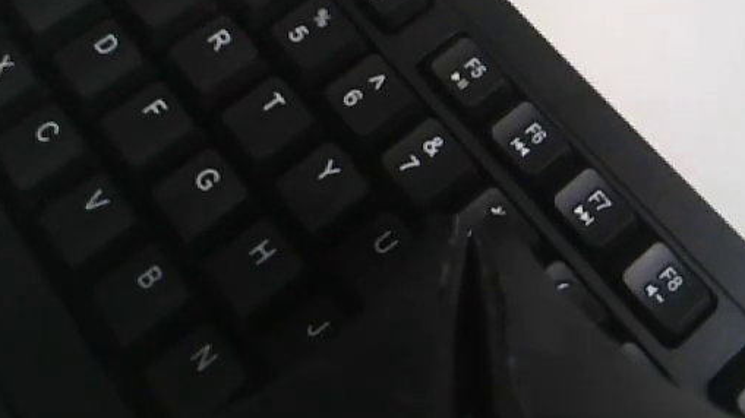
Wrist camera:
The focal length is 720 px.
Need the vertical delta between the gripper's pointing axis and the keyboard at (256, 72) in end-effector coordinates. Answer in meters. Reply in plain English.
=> The keyboard is 0.026 meters up.
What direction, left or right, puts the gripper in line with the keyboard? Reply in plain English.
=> I'm going with left.
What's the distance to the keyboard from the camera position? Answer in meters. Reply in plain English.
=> Approximately 0.152 meters.
